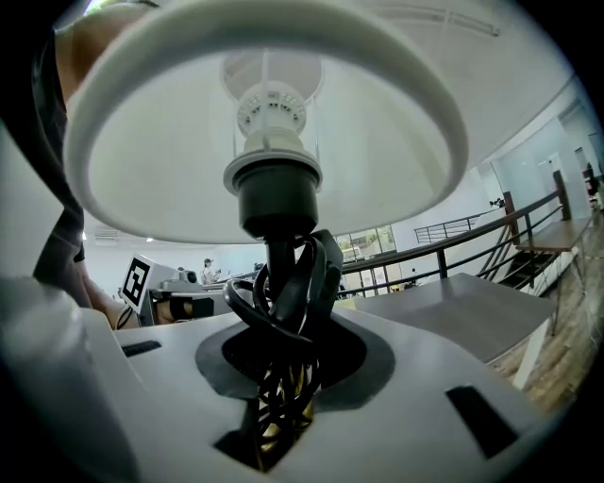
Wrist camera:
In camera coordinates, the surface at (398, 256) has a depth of 102.9 centimeters.
